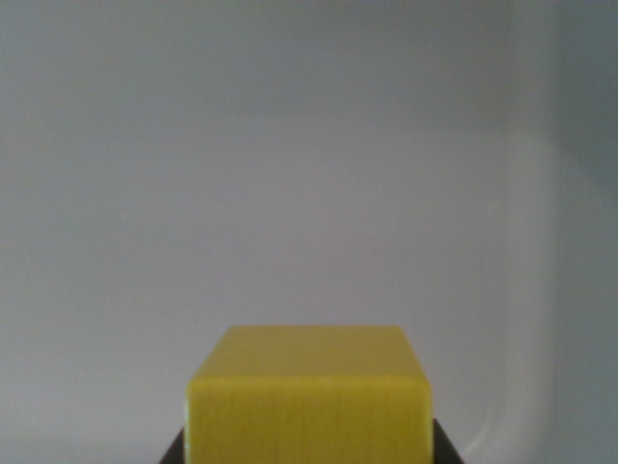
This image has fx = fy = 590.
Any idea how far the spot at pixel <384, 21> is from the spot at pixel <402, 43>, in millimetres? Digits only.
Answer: 16
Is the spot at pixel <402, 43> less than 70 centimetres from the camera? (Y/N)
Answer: Y.
